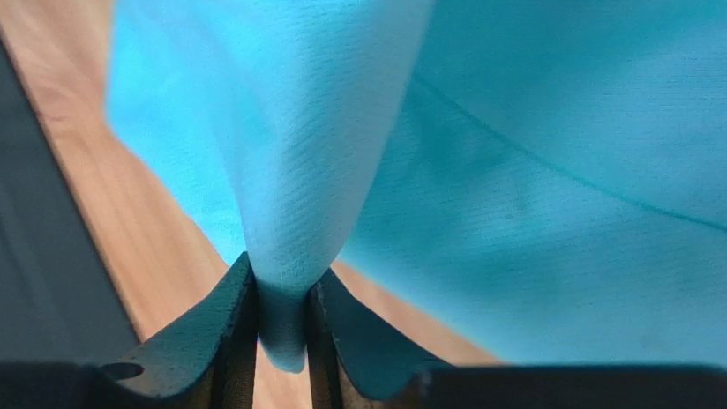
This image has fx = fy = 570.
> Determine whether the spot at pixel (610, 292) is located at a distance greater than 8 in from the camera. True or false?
false
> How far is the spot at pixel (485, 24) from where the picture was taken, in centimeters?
17.1 cm
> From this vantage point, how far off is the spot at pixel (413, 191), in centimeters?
18.3 cm
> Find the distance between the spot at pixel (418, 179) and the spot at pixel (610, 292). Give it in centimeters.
6.1 cm
